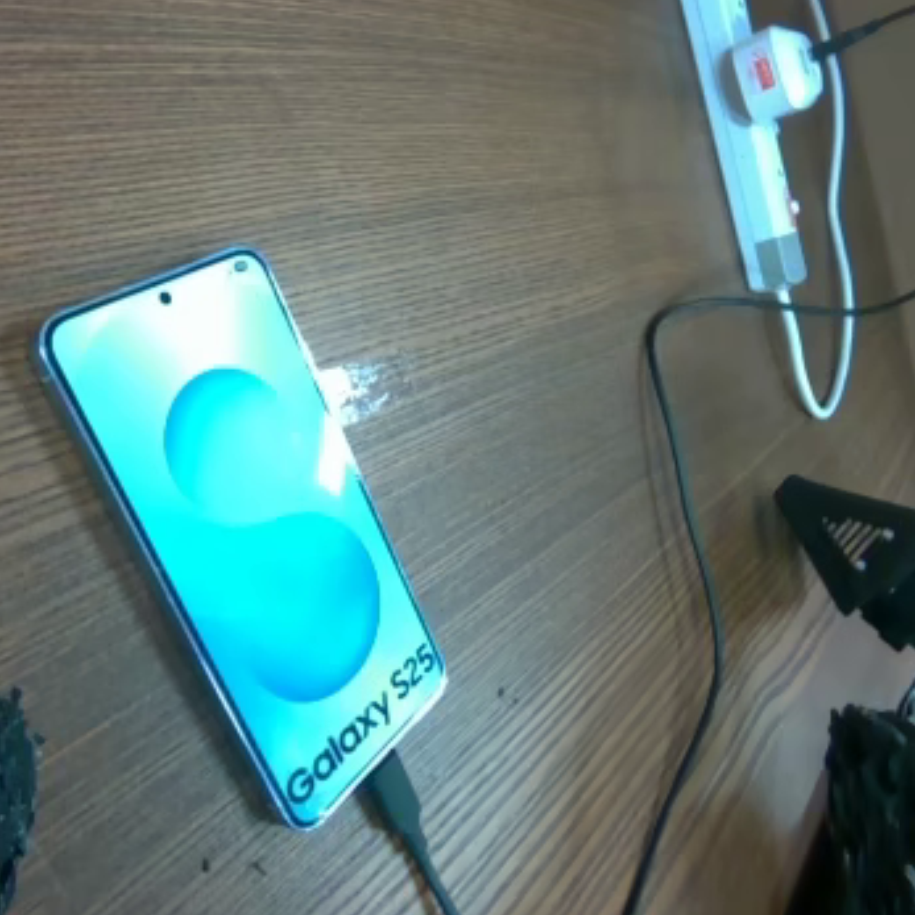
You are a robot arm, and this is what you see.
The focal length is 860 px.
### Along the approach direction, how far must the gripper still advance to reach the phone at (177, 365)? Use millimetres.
129 mm

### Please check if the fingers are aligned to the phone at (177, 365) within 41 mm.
no

